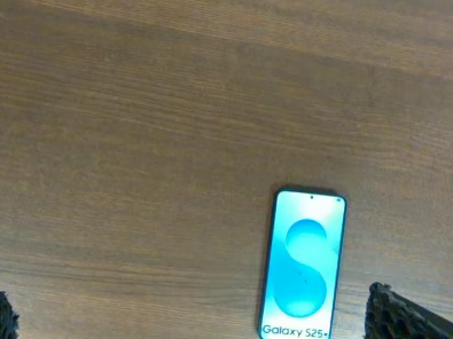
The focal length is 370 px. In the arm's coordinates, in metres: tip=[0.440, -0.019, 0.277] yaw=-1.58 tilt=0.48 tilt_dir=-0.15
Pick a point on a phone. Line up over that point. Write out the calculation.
Phone: at (307, 217)
Where the gripper would land: (169, 218)
Error right in the picture ≈ 0.141 m
Error up in the picture ≈ 0.002 m
Picture right, in the arm's axes = (cos(yaw), sin(yaw)) = (cos(-1.58), sin(-1.58)) = (-0.009, -1.000)
Picture up, in the arm's axes = (-sin(yaw), cos(yaw)) = (1.000, -0.009)
Move = error right × picture right + error up × picture up = 0.141 × (-0.009, -1.000) + 0.002 × (1.000, -0.009) = (0.001, -0.141) m
Goal = tip + move = (0.440, -0.019) + (0.001, -0.141) = (0.441, -0.160) m
Length of the move = √(0.001² + (-0.141)²) = 0.141 m
Already lined up (within 0.02 m)? 0.141 ≥ 0.02, so no
